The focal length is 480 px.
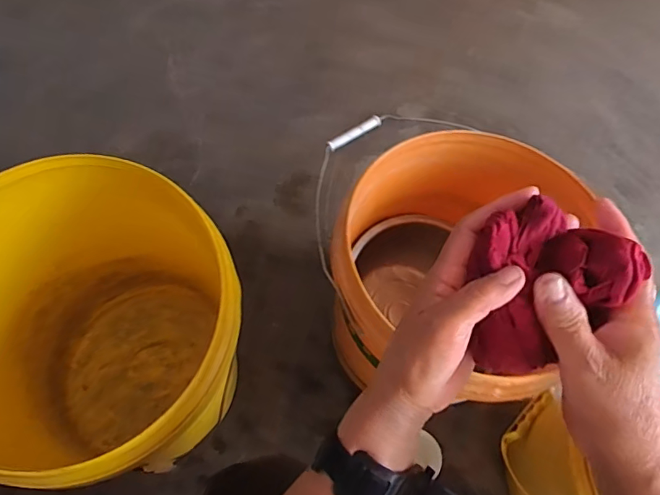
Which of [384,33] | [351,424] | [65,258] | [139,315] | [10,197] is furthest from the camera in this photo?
[384,33]

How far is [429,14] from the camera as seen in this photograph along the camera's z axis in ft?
3.75

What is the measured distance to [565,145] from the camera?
3.425ft

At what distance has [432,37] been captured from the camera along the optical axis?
1.12 metres

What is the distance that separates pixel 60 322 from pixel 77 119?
50.2 cm

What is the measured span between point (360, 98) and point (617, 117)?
1.798 feet

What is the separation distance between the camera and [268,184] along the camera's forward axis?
0.94 m

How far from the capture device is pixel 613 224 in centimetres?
31.9

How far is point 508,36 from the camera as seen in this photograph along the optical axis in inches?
45.47

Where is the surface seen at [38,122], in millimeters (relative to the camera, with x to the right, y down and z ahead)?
(-590, -253, 924)

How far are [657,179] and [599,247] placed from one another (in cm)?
88.1

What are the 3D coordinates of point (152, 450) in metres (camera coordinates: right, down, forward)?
(-0.152, 0.174, 0.398)

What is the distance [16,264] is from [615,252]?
2.023 feet

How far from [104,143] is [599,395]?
3.408ft

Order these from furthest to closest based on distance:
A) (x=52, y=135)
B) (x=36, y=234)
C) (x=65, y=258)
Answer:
(x=52, y=135)
(x=65, y=258)
(x=36, y=234)

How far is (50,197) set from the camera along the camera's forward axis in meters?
0.55

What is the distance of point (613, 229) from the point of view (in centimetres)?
31.7

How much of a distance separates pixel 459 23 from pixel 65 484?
116.9 centimetres

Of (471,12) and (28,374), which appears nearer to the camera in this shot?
(28,374)

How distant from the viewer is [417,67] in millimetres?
1081

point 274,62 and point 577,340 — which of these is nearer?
point 577,340

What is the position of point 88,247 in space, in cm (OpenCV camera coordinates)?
(-34.0, -0.1, 64.9)

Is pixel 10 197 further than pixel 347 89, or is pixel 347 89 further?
pixel 347 89
